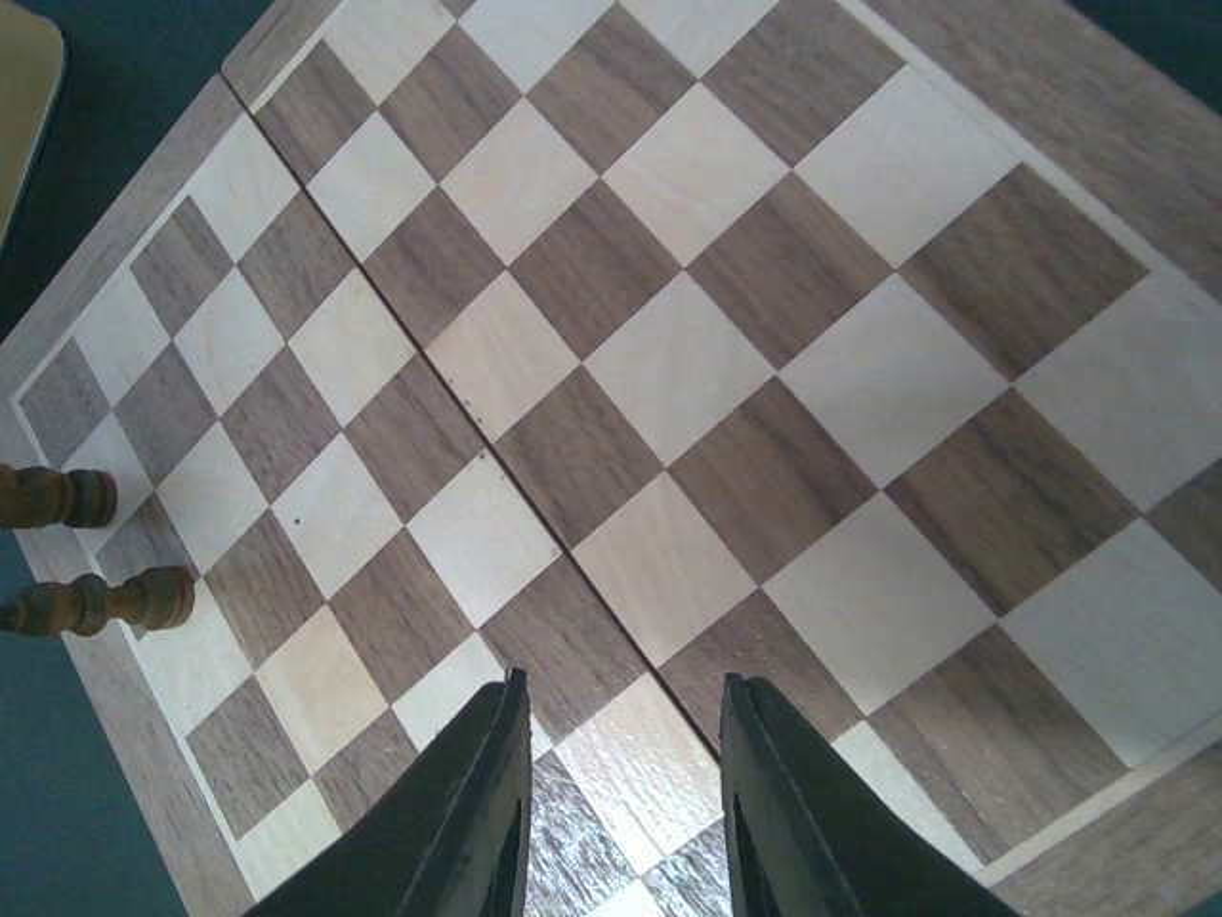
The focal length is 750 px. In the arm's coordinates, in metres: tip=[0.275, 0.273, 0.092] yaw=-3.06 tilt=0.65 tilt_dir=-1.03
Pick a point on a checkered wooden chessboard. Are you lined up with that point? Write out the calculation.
Checkered wooden chessboard: at (634, 352)
Where the gripper would land, going straight down: (716, 661)
Gap right in the picture ≈ -0.017 m
Gap up in the picture ≈ 0.065 m
Picture right, in the arm's axes = (cos(yaw), sin(yaw)) = (cos(-3.06), sin(-3.06)) = (-0.997, -0.082)
Picture up, in the arm's axes = (-sin(yaw), cos(yaw)) = (0.082, -0.997)
Move = gap right × picture right + gap up × picture up = -0.017 × (-0.997, -0.082) + 0.065 × (0.082, -0.997) = (0.022, -0.063) m
Target = tip + move = (0.275, 0.273) + (0.022, -0.063) = (0.297, 0.210) m
Length of the move = √(0.022² + (-0.063)²) = 0.067 m
Lined up (within 0.02 m)? 0.067 ≥ 0.02, so no
